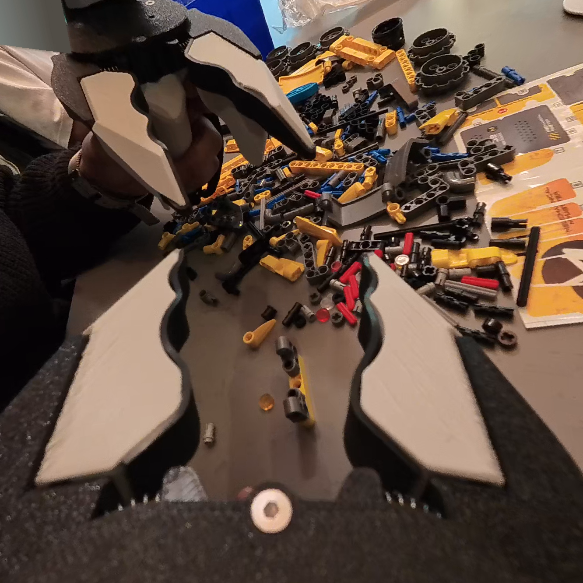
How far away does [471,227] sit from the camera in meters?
0.20

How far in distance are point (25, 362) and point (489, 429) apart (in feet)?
1.02

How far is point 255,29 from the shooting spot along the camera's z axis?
46.3 centimetres

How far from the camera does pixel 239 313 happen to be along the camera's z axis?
237 mm

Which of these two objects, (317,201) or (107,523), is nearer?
(107,523)

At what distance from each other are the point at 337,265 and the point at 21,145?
1.09 metres

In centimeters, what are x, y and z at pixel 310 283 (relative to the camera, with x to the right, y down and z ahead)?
(1.2, -0.5, 22.2)

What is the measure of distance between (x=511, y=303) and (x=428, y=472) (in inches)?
5.33

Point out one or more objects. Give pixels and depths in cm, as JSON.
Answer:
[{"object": "grey counter", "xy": [542, 389], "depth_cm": 14.5}]

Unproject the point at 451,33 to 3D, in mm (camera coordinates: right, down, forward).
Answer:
(141, -227, 312)

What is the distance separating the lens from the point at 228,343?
0.736 feet

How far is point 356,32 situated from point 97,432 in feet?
1.68

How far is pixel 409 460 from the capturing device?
65mm

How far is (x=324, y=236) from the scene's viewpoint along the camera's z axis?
23.7 cm

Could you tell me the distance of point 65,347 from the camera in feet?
0.28

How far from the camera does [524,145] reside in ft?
0.73

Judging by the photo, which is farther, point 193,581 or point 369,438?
point 369,438
